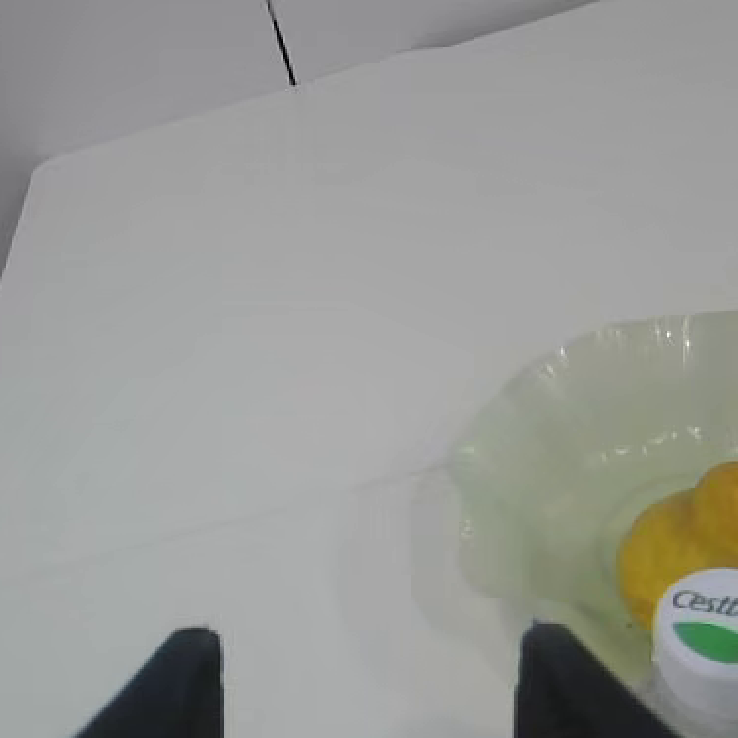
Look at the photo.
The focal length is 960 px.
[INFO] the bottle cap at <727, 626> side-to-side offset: Right 8.1 centimetres.
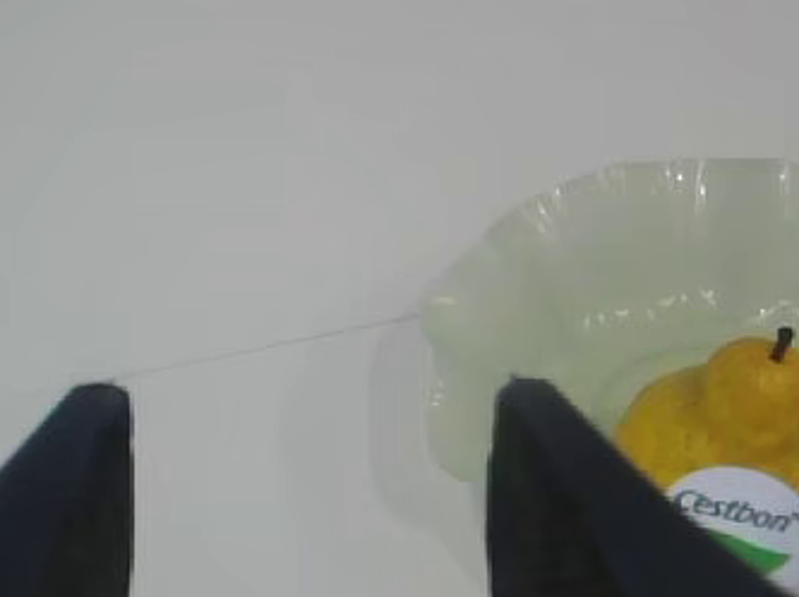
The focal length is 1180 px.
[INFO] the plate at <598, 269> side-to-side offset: Right 13.2 centimetres.
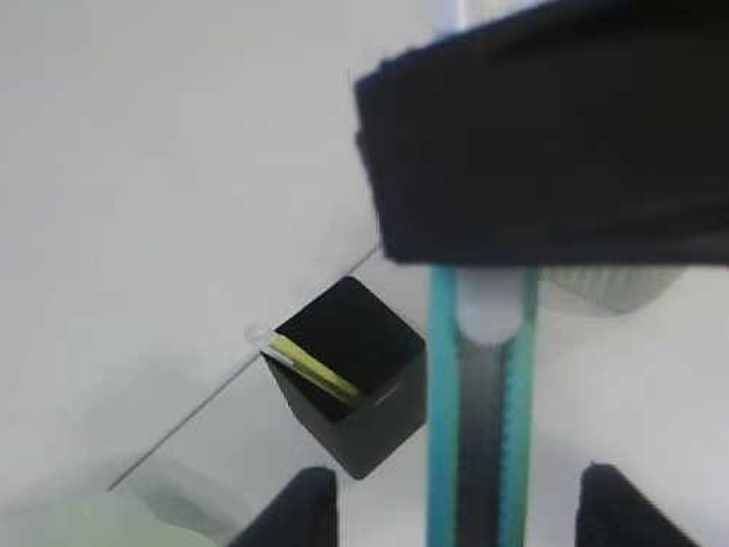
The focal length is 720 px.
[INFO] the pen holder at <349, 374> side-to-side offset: Left 7.5 centimetres.
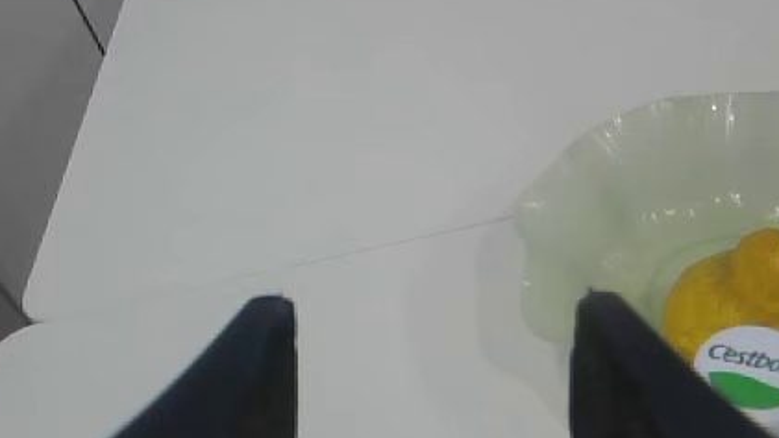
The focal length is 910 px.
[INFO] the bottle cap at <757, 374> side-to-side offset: Right 8.7 centimetres.
